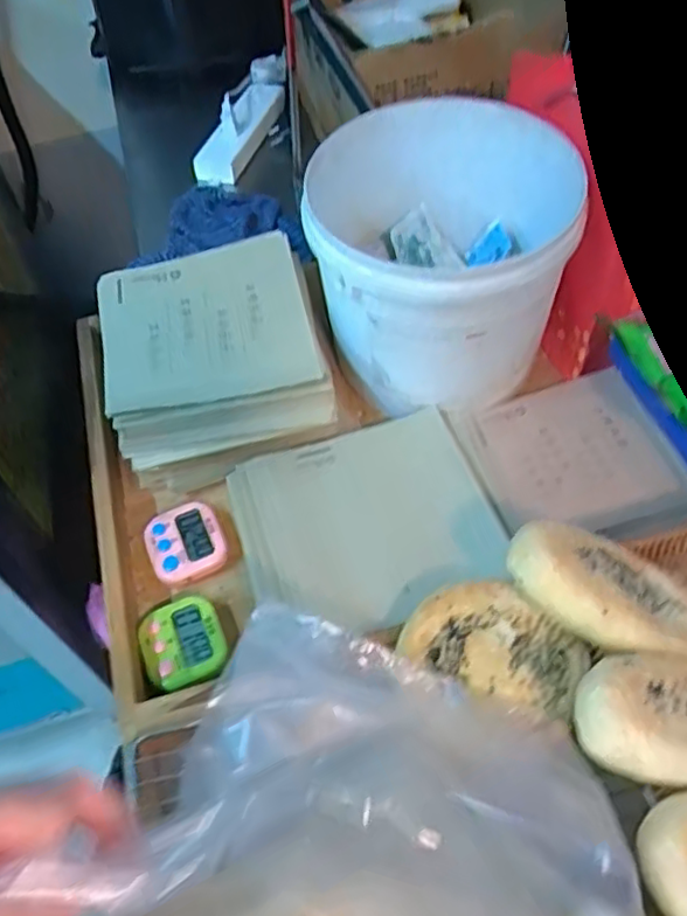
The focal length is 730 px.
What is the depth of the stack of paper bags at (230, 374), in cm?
64.3
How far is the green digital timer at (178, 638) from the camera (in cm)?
53.8
